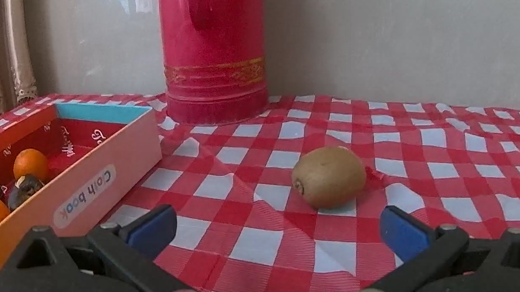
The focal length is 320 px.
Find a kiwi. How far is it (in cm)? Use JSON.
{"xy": [330, 175], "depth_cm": 22.4}
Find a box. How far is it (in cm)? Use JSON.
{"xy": [98, 149], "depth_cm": 21.5}
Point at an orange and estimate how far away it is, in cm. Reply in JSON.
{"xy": [30, 162], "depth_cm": 24.3}
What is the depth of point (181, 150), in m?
0.338
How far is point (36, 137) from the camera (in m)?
0.296
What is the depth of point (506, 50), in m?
0.414
